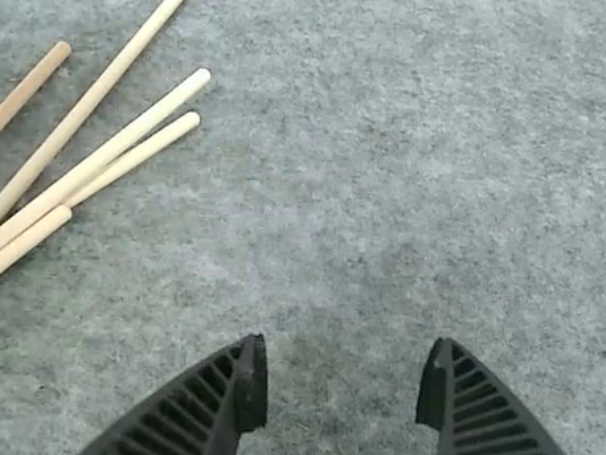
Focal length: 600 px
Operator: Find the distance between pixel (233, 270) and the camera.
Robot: around 184 millimeters
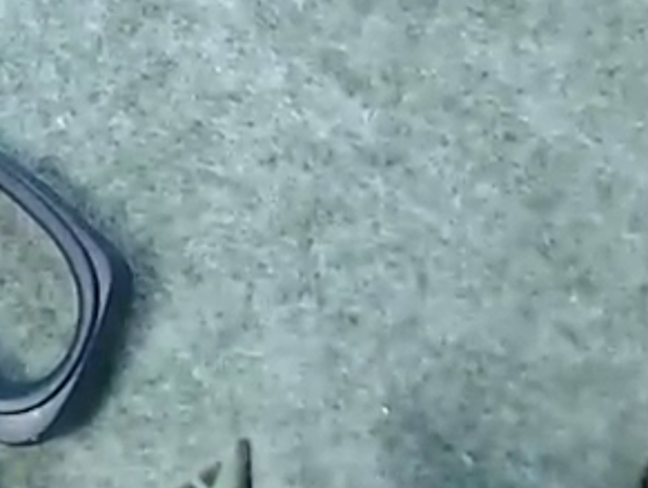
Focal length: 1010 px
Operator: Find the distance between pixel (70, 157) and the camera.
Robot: around 158 millimeters
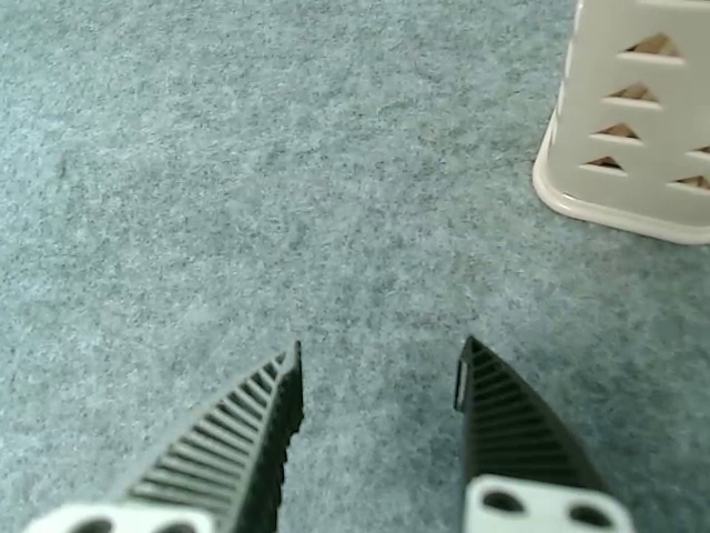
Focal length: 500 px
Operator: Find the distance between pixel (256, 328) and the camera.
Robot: around 167 millimeters
